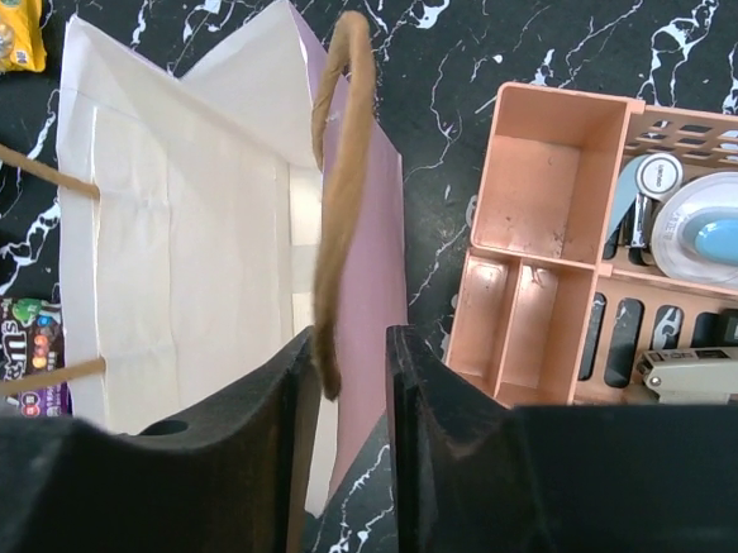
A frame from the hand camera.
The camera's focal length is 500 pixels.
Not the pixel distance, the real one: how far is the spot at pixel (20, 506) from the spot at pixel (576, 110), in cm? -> That's roughly 28.2 centimeters.
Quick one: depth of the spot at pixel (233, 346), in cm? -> Roughly 26.4 centimeters.
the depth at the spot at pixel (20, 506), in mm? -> Its depth is about 30 millimeters.
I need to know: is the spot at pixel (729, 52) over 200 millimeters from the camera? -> yes
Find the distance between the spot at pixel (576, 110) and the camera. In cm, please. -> Close to 25.8 centimeters.
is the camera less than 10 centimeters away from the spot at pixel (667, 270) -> no
